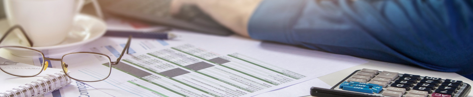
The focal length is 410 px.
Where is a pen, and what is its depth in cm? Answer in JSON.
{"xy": [142, 35], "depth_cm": 59.1}
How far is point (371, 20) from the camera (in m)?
0.470
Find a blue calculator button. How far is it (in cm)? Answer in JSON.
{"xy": [363, 84], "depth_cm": 39.0}
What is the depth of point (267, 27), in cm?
54.7
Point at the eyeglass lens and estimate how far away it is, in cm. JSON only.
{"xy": [86, 66], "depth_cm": 45.6}
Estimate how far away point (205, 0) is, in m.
0.665
